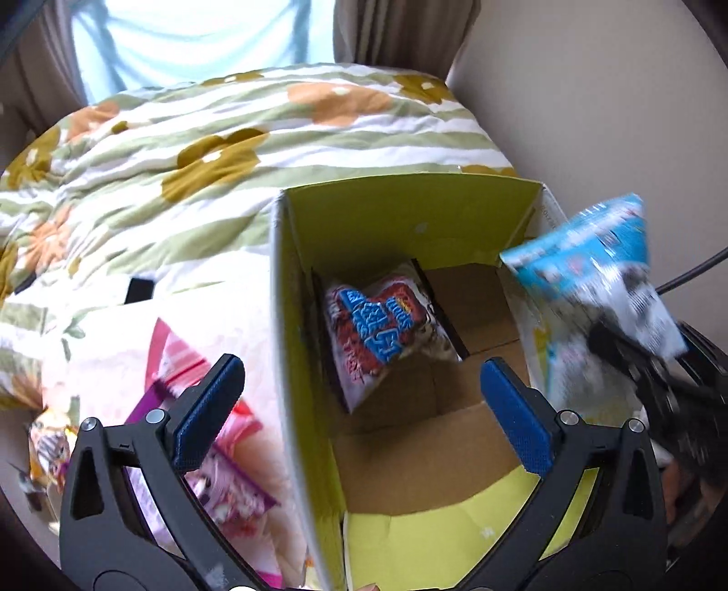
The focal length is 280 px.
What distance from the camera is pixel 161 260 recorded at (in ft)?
1.693

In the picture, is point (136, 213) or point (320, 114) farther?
point (320, 114)

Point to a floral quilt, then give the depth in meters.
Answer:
[205,150], 0.644 meters

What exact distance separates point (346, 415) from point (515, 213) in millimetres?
285

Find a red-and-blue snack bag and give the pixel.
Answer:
(382, 328)

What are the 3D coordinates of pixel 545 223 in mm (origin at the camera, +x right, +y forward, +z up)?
(197, 255, 61)

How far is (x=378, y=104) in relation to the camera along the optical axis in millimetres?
801

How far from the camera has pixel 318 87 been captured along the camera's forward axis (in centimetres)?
77.1

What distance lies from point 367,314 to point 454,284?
0.158 metres

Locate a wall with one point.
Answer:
(592, 91)

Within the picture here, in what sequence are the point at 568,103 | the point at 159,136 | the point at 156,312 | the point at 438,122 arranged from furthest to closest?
the point at 438,122 → the point at 159,136 → the point at 568,103 → the point at 156,312

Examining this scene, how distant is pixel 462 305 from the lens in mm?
324

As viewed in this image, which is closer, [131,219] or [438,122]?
[131,219]

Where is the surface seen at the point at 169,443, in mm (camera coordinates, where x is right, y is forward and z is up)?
(-58, 58, -49)

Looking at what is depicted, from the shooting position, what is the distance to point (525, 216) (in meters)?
0.280

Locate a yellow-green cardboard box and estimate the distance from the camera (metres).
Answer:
(410,218), 0.255 metres

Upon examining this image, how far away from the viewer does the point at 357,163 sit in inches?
27.98

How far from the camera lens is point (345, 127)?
755 millimetres

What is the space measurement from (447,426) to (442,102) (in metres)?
1.087

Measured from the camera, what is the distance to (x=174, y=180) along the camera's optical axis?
1.973 ft

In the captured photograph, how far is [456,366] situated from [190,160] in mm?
812
